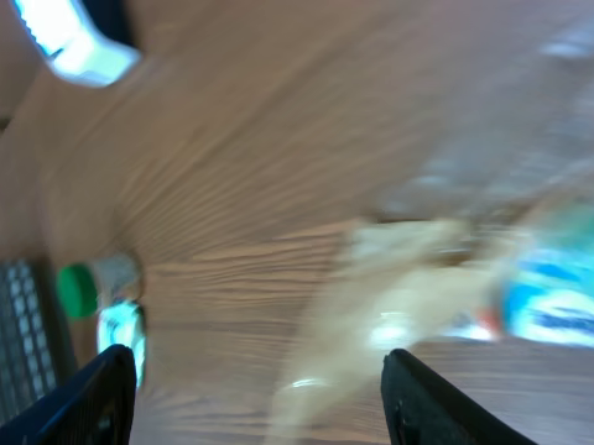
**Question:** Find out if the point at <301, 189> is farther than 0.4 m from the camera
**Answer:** nope

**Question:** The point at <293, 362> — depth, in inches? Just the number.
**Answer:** 13.7

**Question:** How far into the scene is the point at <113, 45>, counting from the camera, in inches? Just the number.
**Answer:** 16.0

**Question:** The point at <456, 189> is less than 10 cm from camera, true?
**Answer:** nope

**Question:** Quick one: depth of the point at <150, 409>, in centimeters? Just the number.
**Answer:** 56.1

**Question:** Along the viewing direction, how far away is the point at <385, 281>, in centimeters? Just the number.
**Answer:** 27.7

